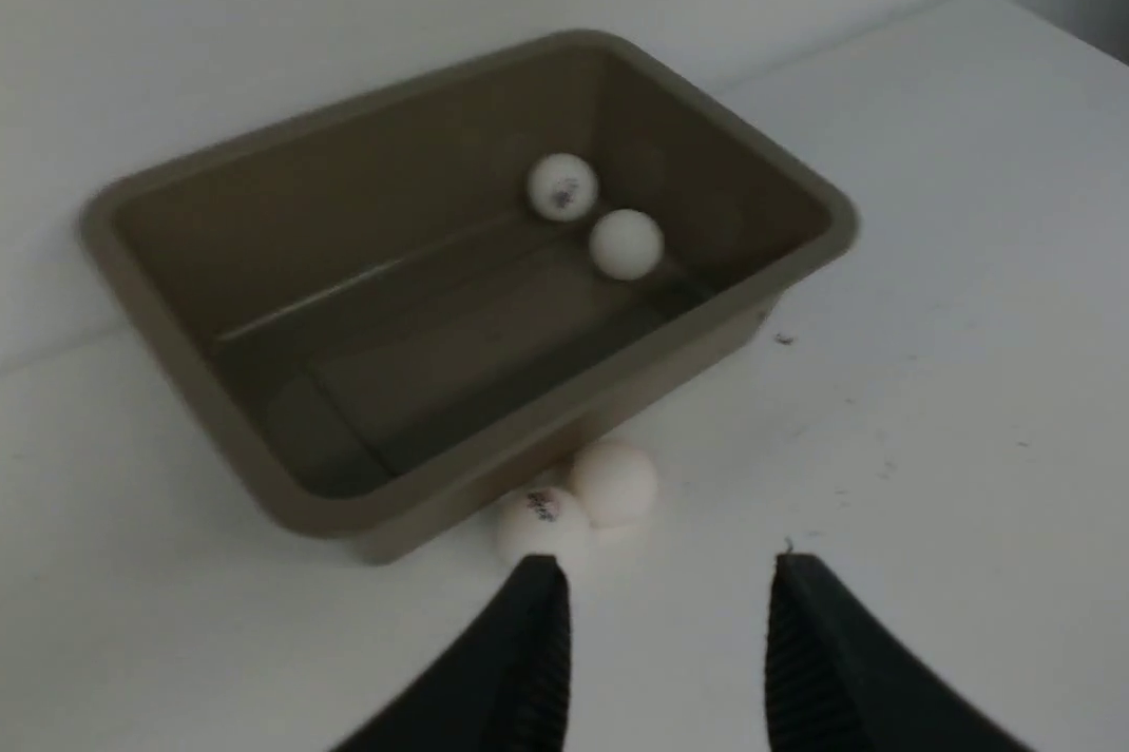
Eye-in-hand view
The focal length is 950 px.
The ball @ (627, 233) less wide than 3 in? (Y/N)

Y

